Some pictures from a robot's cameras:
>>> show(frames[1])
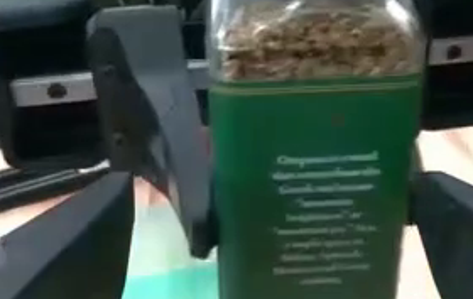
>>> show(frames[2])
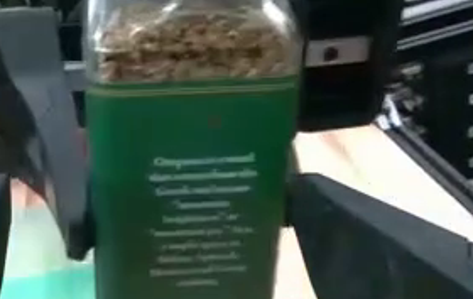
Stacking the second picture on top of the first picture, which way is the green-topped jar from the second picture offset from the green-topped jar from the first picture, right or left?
left

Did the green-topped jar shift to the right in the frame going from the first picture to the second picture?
no

